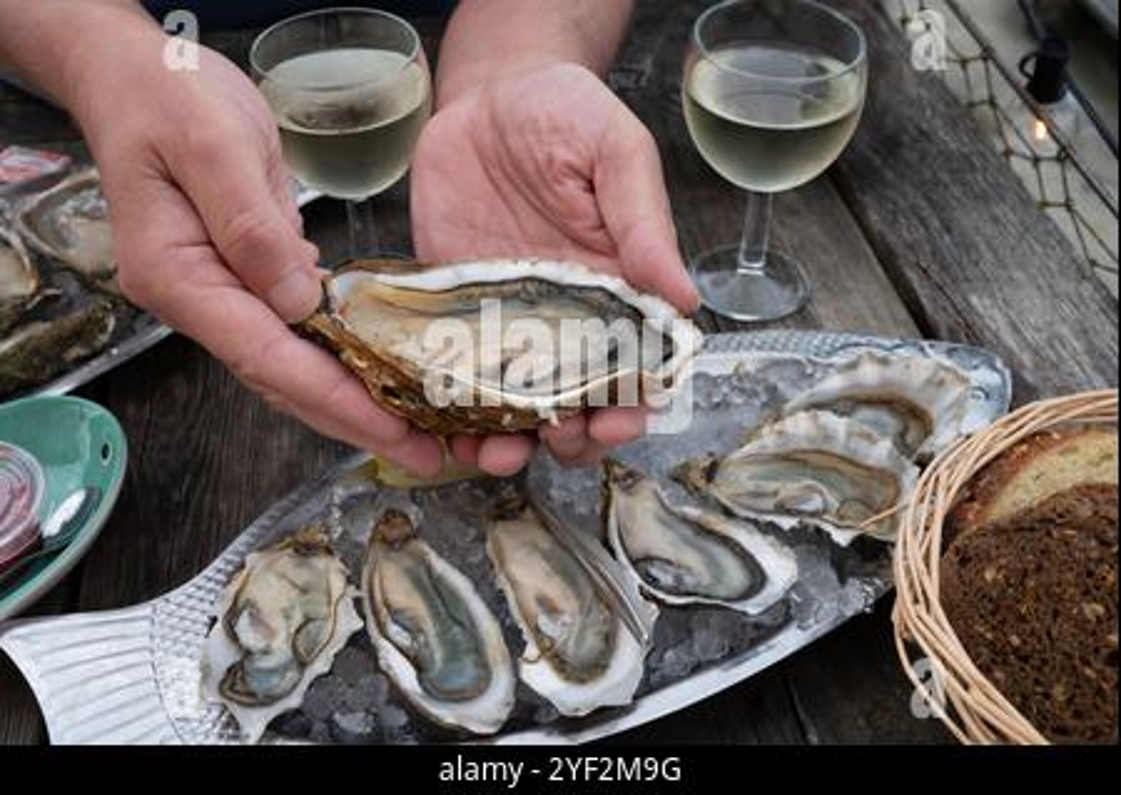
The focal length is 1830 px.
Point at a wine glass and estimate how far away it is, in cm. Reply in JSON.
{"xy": [345, 103], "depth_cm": 72.4}
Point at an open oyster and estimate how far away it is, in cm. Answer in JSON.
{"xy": [499, 340], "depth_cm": 68.5}
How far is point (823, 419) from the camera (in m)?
0.677
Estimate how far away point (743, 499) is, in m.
0.668
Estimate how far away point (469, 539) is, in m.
0.666
